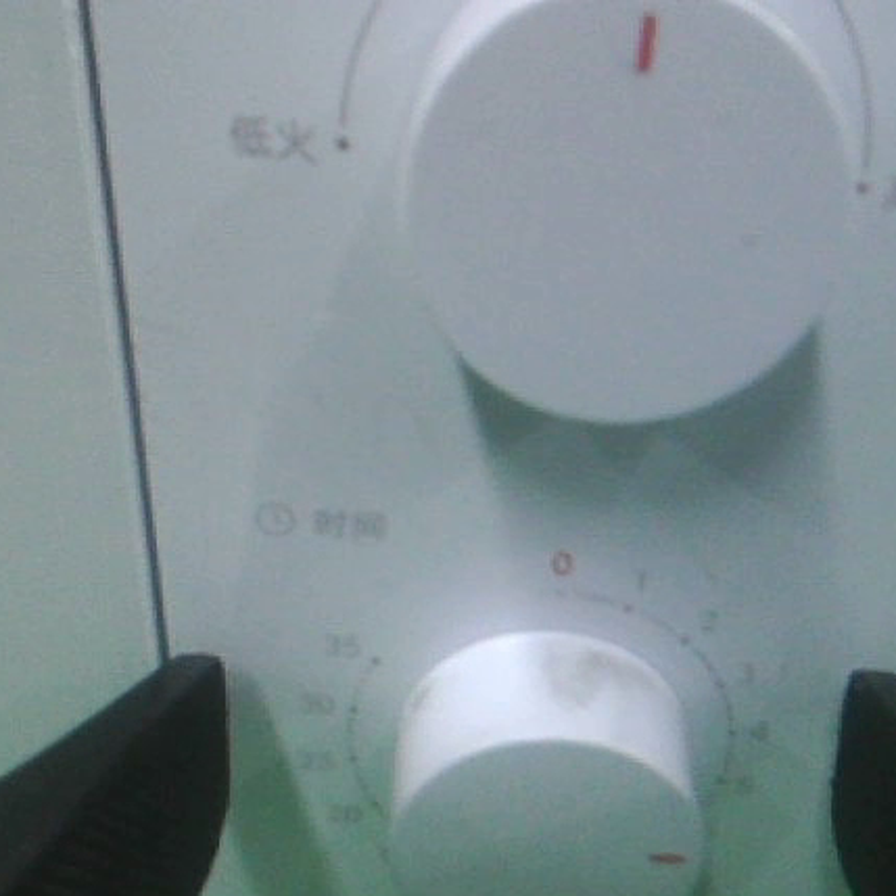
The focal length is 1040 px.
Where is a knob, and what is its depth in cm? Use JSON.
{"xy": [546, 815], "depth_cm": 11.4}
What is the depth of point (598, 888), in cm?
12.0
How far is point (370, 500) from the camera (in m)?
0.11
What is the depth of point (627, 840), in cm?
11.7
